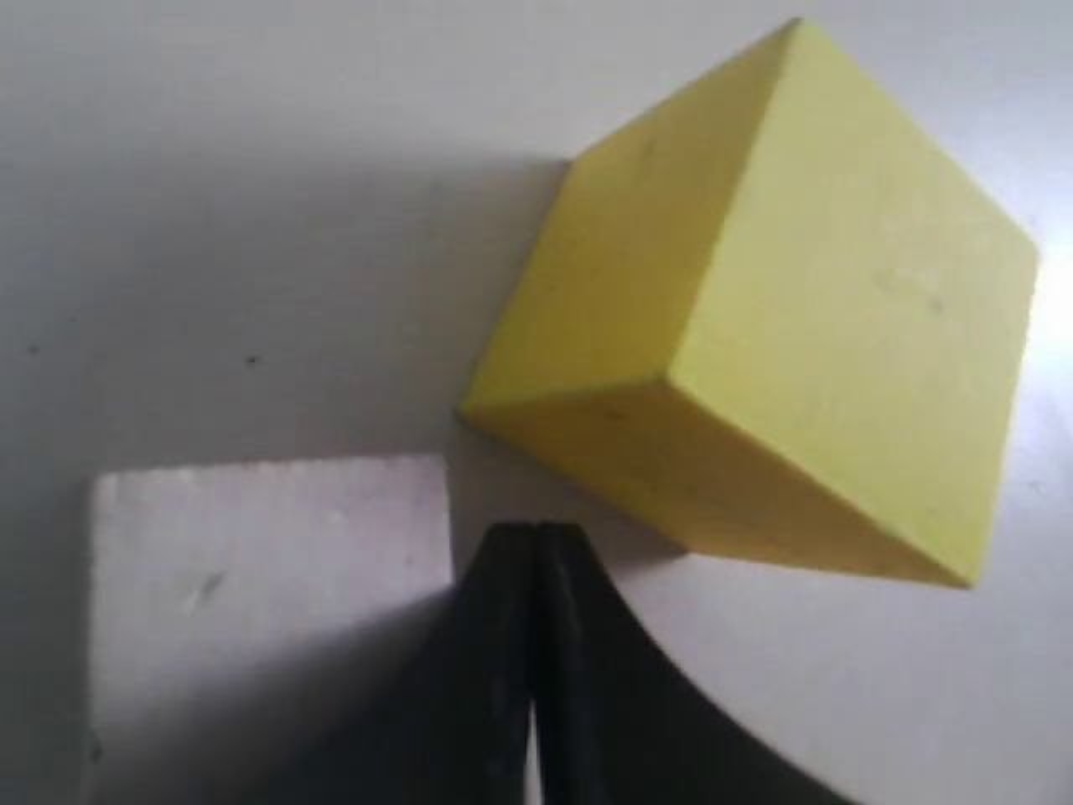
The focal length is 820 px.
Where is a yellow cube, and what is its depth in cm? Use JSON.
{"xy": [758, 339], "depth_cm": 10.2}
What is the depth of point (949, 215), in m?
0.125
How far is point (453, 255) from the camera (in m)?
0.150
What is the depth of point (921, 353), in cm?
11.7
